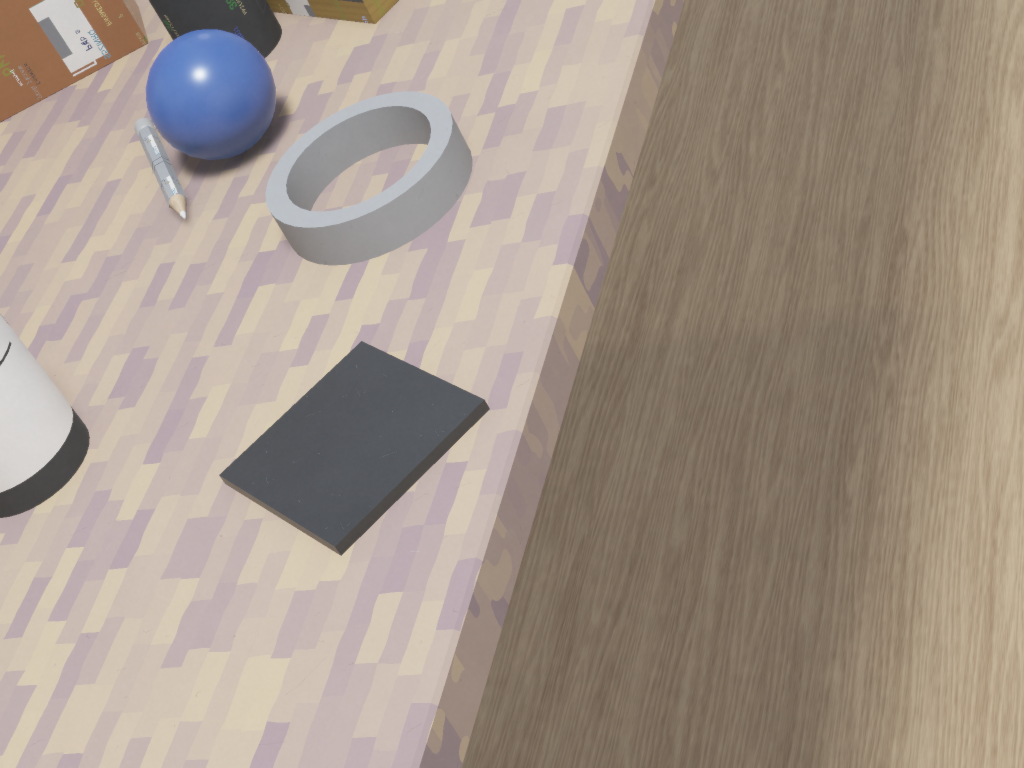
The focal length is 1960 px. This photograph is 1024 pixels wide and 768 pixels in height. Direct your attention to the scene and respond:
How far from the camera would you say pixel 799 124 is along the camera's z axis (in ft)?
7.84

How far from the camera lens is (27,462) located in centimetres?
86.2

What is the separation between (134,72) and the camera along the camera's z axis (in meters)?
1.15

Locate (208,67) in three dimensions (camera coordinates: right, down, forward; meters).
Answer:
(-0.152, -0.158, 0.982)

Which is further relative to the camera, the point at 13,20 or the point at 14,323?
the point at 13,20

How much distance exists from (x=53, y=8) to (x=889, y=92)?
4.692 feet

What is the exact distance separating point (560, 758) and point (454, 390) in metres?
1.09

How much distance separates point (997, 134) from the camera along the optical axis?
222.8cm

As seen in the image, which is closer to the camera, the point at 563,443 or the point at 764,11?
the point at 563,443

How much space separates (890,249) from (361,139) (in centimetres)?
128.9

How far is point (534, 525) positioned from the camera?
207.2 centimetres

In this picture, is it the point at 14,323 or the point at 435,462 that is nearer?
the point at 435,462

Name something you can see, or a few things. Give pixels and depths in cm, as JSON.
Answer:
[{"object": "pencil", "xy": [161, 166], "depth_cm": 103.1}, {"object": "ball", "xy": [210, 94], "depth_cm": 98.1}]

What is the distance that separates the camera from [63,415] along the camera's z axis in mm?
878

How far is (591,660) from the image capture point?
190.5cm

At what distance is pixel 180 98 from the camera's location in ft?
3.22

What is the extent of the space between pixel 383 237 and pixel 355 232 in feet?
0.04

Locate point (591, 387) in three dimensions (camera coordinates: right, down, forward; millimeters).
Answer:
(89, 4, 2194)
